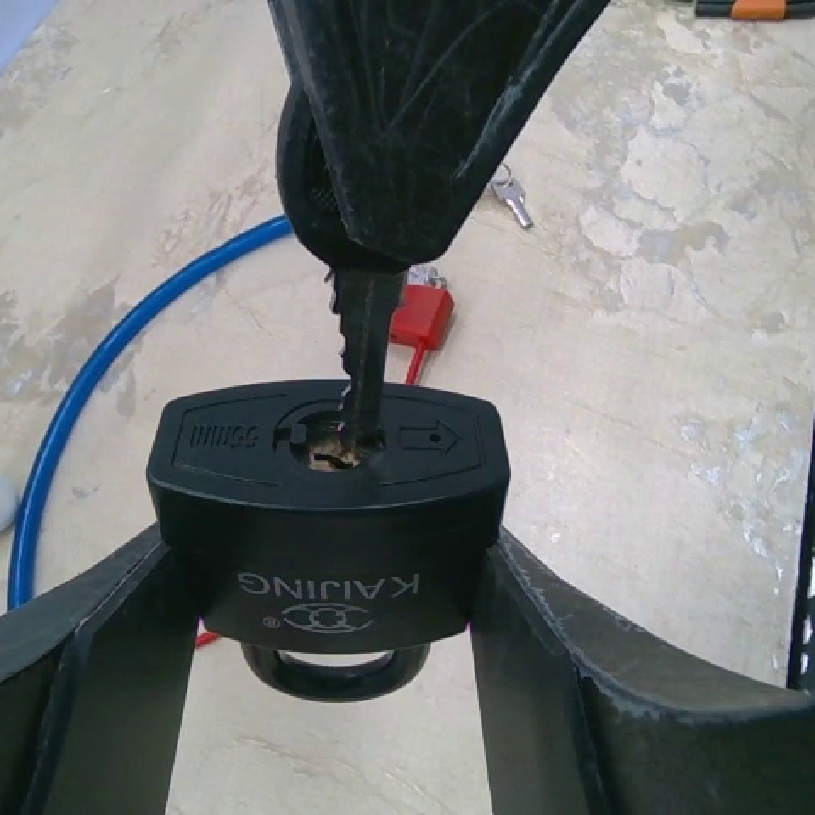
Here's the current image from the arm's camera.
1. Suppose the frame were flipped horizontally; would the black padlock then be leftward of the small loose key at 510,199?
no
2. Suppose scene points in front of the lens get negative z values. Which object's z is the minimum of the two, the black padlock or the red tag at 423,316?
the red tag
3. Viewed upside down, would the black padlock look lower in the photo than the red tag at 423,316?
no
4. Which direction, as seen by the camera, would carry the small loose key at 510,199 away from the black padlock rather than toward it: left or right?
right
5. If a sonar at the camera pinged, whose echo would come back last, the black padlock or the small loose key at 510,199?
the small loose key
